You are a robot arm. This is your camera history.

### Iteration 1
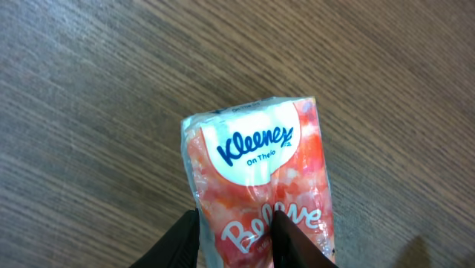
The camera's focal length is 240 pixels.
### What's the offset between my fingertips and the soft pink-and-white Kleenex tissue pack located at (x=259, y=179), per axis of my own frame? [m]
0.01 m right, 0.02 m up, 0.00 m back


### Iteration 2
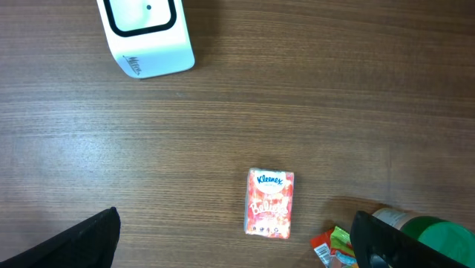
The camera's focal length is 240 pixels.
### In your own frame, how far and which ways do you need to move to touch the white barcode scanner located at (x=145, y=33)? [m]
0.10 m left, 0.06 m up, 0.21 m forward

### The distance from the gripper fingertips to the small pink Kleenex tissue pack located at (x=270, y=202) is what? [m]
0.18 m

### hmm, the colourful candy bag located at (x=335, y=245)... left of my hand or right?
Right

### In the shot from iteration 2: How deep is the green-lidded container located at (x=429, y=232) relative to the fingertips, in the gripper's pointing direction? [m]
0.09 m

